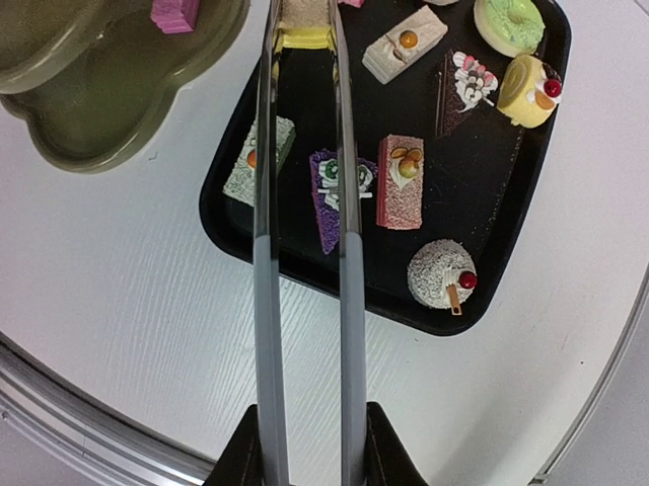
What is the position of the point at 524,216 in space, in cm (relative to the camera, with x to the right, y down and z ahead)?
(16.8, -2.2, 24.9)

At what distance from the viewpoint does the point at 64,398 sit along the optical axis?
0.922ft

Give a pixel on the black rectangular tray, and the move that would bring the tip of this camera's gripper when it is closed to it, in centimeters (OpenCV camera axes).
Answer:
[487,172], offset (14.4, -11.2, 17.4)

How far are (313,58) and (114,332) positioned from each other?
11.68 inches

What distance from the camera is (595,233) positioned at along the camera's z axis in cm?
27.6

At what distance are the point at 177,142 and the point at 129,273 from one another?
0.120 meters

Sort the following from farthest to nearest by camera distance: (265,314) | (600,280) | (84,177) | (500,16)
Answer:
1. (600,280)
2. (84,177)
3. (500,16)
4. (265,314)

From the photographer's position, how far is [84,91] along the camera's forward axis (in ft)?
0.813

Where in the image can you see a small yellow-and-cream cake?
(305,24)

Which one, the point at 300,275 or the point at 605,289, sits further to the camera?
the point at 605,289

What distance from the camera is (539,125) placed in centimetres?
24.8

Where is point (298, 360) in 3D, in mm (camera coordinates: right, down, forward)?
(-16, 99, 282)

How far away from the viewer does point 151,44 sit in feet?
0.808

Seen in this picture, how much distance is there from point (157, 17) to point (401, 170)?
0.225m

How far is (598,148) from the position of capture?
0.267 meters

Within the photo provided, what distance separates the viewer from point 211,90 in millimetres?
257

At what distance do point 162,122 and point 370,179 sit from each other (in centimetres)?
17.6

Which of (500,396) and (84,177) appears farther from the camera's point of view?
(500,396)

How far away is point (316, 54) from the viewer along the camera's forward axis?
0.254 meters
